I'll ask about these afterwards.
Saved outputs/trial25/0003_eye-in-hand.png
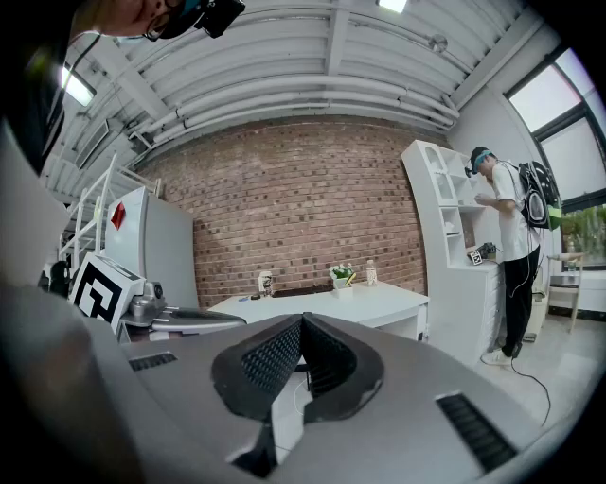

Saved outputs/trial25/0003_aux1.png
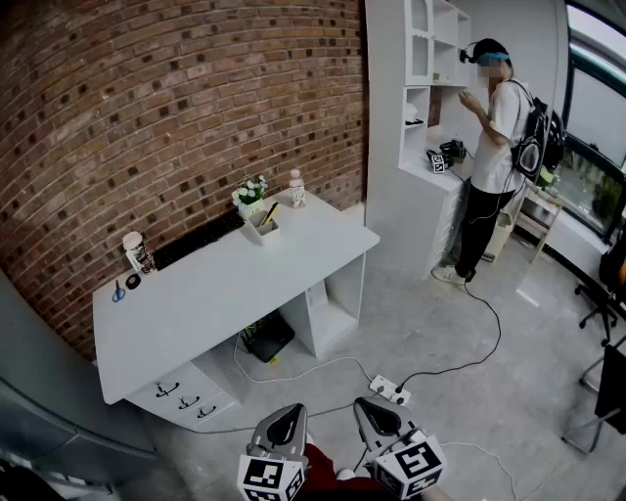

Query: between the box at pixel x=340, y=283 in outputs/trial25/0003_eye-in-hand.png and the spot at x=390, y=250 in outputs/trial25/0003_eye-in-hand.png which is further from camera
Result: The spot at x=390, y=250 in outputs/trial25/0003_eye-in-hand.png.
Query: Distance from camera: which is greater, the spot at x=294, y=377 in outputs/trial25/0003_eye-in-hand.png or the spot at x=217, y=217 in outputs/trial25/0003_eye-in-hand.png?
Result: The spot at x=217, y=217 in outputs/trial25/0003_eye-in-hand.png.
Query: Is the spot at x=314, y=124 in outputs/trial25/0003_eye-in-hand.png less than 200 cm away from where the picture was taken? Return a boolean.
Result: True
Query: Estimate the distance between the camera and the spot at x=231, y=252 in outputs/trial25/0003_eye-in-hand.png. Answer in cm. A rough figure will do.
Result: 113 cm.
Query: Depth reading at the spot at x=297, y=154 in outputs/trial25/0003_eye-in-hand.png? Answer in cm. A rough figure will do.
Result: 120 cm.
